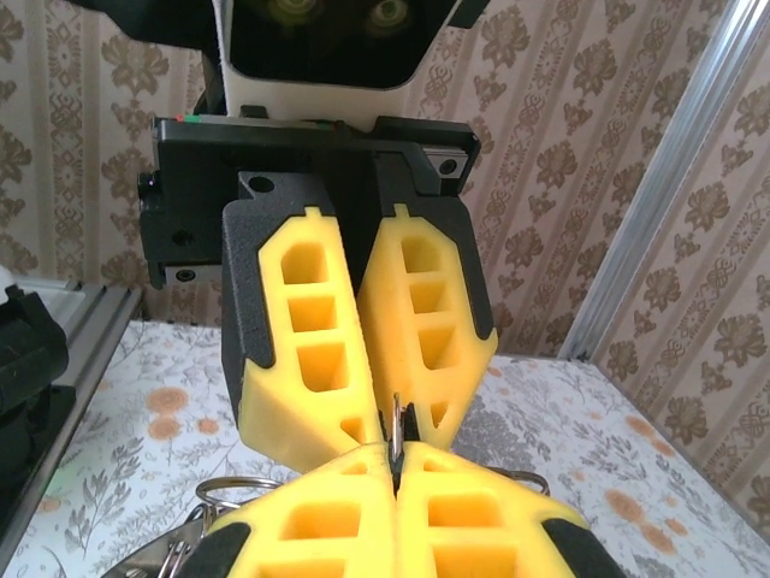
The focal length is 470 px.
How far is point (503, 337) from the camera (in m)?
0.829
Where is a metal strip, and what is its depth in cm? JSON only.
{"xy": [741, 23], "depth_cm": 62.8}
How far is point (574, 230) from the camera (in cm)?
75.6
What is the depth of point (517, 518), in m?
0.064
